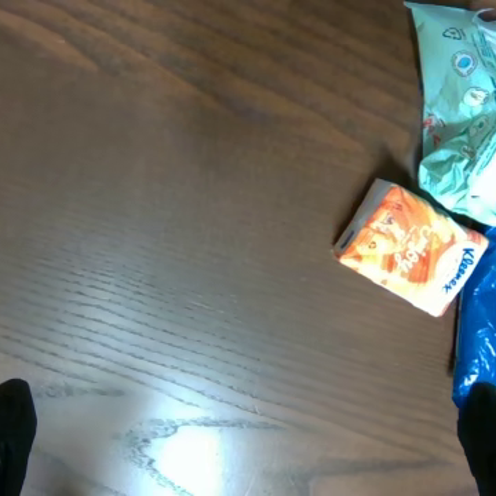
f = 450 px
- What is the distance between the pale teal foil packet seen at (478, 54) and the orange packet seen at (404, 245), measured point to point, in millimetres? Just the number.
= 105
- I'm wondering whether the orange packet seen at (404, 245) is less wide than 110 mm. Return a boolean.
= true
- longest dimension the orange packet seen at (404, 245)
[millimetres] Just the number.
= 73
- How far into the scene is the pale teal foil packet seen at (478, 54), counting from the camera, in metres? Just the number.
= 0.228
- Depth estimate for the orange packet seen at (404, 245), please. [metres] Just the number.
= 0.248
